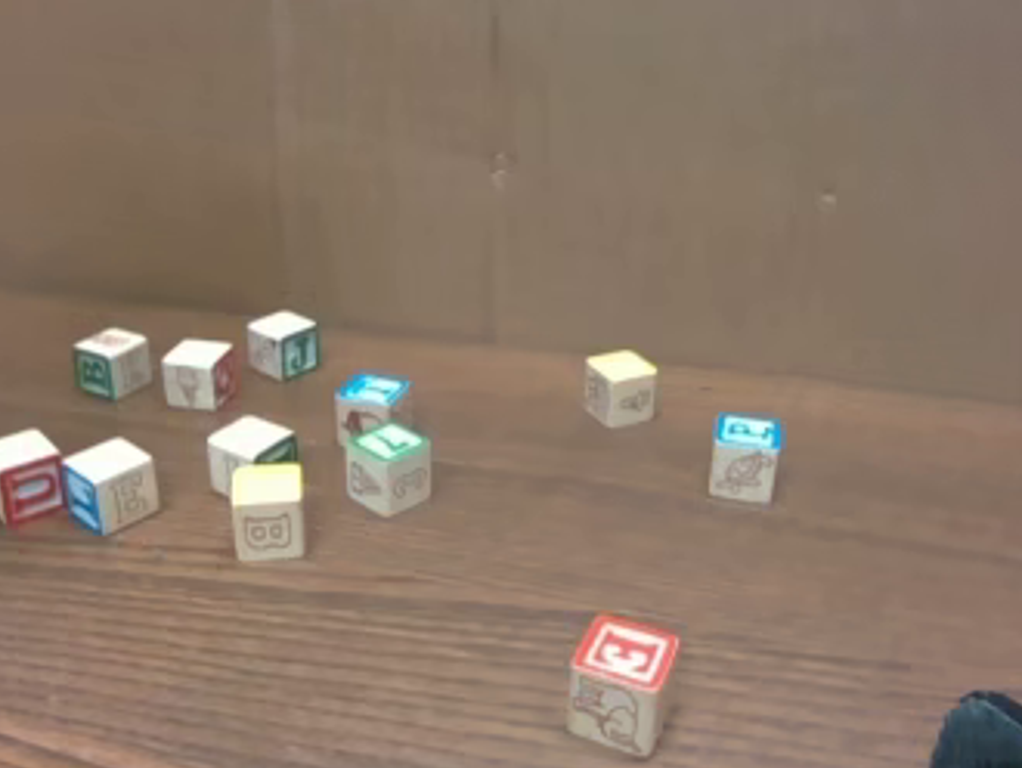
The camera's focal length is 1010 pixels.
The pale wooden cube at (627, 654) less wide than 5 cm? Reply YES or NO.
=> YES.
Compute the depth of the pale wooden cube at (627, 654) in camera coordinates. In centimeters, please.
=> 33.5
